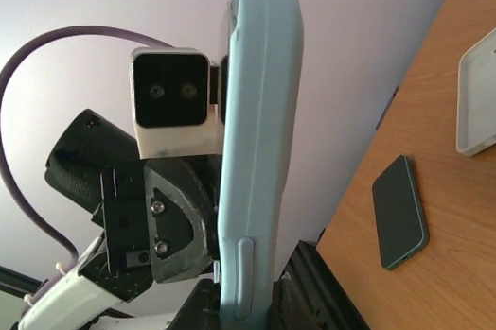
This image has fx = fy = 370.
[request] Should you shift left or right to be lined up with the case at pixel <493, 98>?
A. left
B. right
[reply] B.
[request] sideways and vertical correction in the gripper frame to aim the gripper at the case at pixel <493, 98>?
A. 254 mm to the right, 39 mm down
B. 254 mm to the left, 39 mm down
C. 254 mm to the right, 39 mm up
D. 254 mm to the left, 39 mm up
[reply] A.
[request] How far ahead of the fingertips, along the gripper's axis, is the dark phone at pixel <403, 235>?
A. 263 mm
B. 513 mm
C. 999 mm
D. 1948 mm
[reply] A.
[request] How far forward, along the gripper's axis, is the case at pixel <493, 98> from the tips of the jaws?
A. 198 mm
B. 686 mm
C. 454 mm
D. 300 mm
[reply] D.
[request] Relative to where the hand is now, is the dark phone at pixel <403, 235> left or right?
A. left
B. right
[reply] B.
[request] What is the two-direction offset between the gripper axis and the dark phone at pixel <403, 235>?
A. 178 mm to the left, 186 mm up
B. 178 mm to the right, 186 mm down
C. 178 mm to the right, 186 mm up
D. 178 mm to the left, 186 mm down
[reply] B.
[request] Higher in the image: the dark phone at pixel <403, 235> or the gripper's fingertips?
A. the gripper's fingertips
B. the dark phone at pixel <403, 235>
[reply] B.
